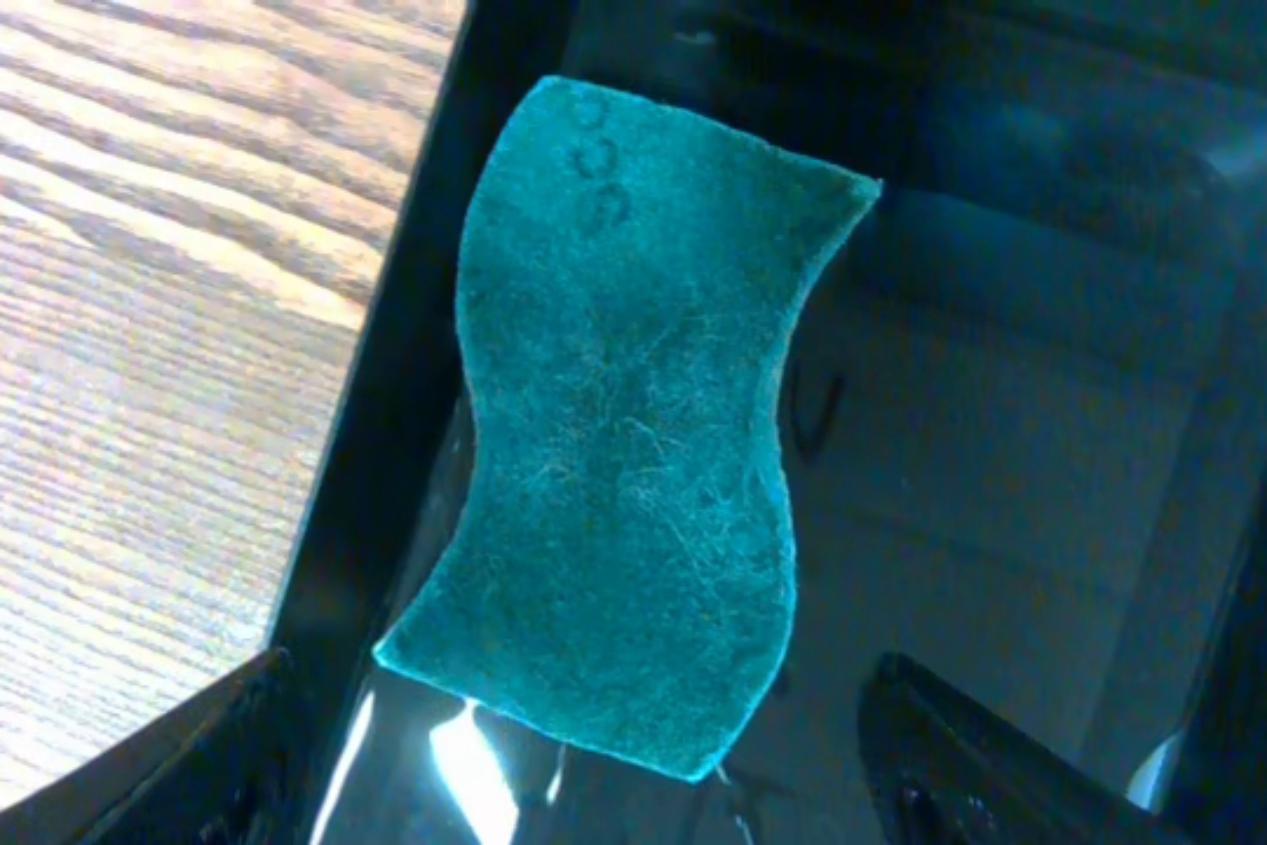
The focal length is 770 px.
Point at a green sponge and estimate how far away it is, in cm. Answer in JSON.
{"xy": [597, 618], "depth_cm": 13.5}
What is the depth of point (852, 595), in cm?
16.0
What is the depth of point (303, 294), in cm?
17.2
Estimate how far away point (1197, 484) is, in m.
0.156
